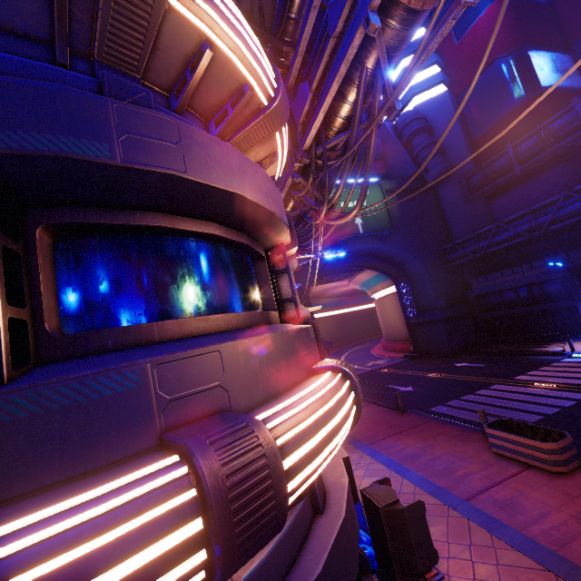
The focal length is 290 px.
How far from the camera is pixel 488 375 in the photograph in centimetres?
1917

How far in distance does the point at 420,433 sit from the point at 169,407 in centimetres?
1311

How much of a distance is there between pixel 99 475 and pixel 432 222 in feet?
115

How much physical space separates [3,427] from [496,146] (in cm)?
3832

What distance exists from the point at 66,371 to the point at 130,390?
1.48ft

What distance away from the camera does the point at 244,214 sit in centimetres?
388

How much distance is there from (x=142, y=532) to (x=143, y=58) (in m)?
4.09

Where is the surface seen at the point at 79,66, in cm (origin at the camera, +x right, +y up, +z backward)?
(-208, 220, -286)

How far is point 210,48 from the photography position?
3.27 metres

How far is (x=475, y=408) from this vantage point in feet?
46.5

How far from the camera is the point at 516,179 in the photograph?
1091 inches

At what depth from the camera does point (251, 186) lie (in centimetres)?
373

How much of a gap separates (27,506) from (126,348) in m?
1.24

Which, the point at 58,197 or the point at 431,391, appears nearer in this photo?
the point at 58,197

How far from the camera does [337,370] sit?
12.5 ft

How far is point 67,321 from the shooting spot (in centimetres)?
271

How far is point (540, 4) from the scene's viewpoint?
28.5m

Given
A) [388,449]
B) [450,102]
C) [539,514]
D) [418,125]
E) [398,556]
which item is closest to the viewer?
[398,556]

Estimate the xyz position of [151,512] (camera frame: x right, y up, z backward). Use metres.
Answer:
(-0.72, -1.15, -1.51)

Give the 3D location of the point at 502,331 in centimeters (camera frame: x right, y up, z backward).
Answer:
(2032, -396, -2784)

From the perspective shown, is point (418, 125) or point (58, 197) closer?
point (58, 197)

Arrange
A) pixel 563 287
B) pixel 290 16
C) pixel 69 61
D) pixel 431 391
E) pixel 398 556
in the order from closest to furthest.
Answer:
1. pixel 69 61
2. pixel 398 556
3. pixel 290 16
4. pixel 431 391
5. pixel 563 287
